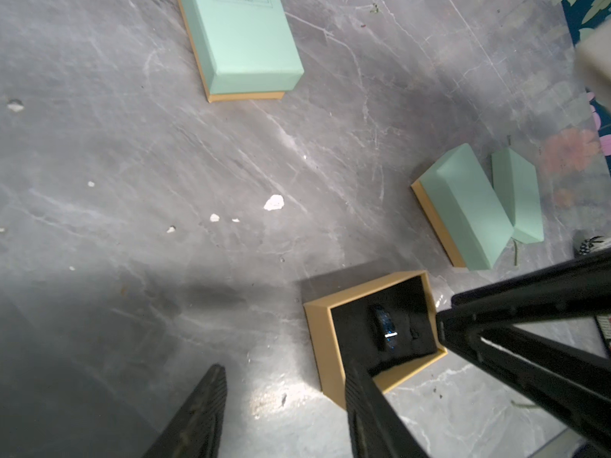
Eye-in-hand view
<question>Where along the depth axis is the point at [354, 328], counting from the camera? Report lengths in cm.</question>
<answer>14.5 centimeters</answer>
<question>Where along the depth axis is the point at [33, 416], counting from the camera? Report lengths in cm.</question>
<answer>8.7 centimeters</answer>
<question>Where along the depth axis is the point at [81, 60], counting from the camera? Report lengths in cm.</question>
<answer>11.5 centimeters</answer>
<question>Where along the depth axis is the point at [320, 223], counting from the camera? Report lengths in cm.</question>
<answer>16.3 centimeters</answer>
